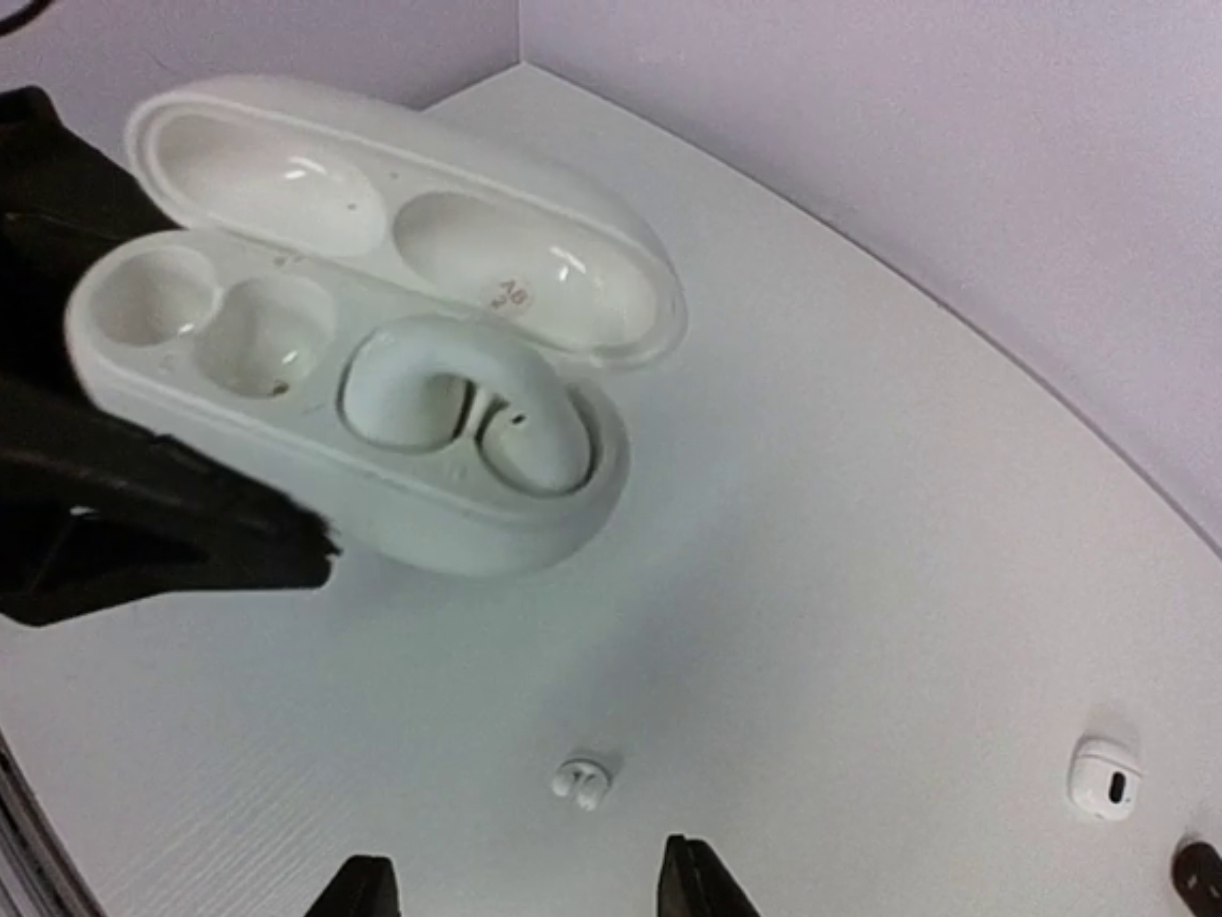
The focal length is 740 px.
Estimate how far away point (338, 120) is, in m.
0.066
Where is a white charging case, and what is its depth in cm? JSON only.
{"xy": [340, 214], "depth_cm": 7.2}
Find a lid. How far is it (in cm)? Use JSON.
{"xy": [308, 169], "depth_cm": 7.0}
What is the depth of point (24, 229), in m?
0.091
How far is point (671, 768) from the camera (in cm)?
36.1
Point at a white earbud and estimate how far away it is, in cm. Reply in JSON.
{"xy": [413, 375], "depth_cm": 6.8}
